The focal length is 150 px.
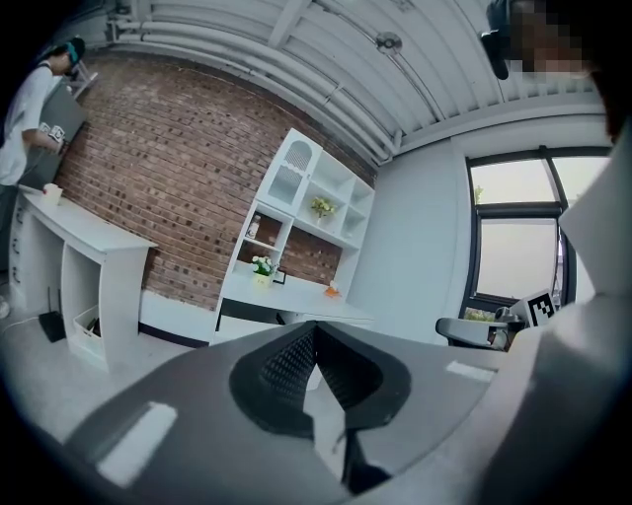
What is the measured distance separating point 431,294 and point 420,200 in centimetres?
96.4

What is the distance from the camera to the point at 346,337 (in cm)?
7.2

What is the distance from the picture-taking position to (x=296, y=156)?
3.341 feet

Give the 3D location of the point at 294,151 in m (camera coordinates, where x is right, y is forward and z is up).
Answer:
(-0.158, 1.007, 0.740)

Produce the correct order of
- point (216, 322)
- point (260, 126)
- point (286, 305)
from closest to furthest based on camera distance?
point (216, 322) < point (286, 305) < point (260, 126)

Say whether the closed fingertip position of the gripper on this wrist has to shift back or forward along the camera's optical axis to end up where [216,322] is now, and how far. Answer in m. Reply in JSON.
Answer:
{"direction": "forward", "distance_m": 0.418}

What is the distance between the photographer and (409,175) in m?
1.550

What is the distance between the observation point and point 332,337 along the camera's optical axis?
0.078m

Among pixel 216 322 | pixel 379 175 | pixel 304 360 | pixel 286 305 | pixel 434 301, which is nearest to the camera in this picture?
pixel 304 360

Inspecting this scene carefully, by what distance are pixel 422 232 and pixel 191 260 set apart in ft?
6.621

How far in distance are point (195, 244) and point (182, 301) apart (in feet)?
1.544

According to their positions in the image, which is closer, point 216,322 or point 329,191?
point 216,322

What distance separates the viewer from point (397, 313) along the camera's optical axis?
3.925 feet

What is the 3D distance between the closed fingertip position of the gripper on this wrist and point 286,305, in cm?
63.1

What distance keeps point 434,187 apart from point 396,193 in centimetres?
45.2

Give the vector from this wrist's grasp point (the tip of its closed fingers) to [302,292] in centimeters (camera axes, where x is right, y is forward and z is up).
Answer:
(-11.1, 104.7, -29.6)

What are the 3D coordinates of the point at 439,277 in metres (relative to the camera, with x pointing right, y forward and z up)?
(1.032, 1.017, -0.241)

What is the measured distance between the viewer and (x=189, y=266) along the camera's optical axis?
935 millimetres

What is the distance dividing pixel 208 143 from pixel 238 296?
1.260 metres

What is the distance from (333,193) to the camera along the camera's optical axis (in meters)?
1.184

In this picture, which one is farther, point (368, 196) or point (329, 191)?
point (368, 196)

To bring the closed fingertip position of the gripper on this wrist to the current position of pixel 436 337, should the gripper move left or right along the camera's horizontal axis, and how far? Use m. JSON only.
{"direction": "right", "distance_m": 0.938}

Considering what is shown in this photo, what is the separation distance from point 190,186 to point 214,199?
226 millimetres

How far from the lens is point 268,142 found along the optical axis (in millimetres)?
1178

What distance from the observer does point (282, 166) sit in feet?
3.128

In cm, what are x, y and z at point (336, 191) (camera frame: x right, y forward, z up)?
(21.4, 148.4, 59.4)

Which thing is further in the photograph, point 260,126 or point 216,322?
point 260,126
